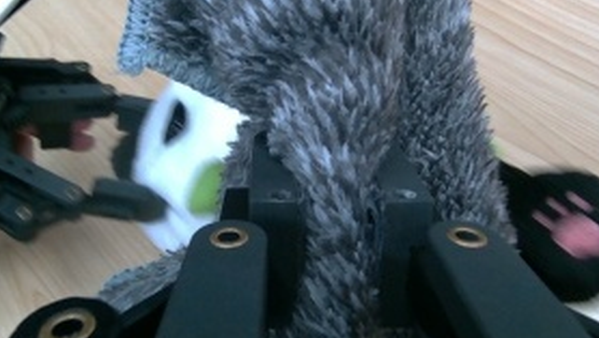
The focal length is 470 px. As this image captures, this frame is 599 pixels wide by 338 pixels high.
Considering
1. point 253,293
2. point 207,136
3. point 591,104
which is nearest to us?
point 253,293

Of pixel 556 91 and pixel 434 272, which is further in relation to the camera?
pixel 556 91

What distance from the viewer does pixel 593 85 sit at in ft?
0.937

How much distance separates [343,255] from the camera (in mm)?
79

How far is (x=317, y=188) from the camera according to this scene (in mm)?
81

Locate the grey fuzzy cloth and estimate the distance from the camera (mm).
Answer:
(332, 39), 83 mm

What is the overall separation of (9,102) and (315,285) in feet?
0.740

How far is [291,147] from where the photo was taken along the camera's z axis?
8.3 cm

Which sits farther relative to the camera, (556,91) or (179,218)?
(556,91)

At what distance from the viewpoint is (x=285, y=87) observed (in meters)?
0.085

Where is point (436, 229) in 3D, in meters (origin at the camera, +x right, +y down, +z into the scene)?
(0.022, 0.009, 0.076)

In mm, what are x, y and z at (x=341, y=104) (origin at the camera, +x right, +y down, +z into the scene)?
(7, -11, 81)

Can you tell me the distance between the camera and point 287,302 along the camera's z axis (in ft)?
0.264

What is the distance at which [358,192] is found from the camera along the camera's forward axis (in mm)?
81

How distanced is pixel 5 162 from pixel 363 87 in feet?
0.663

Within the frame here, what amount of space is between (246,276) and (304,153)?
0.026 metres

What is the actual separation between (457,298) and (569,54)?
29.2cm

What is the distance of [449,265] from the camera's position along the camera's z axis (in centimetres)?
6.7
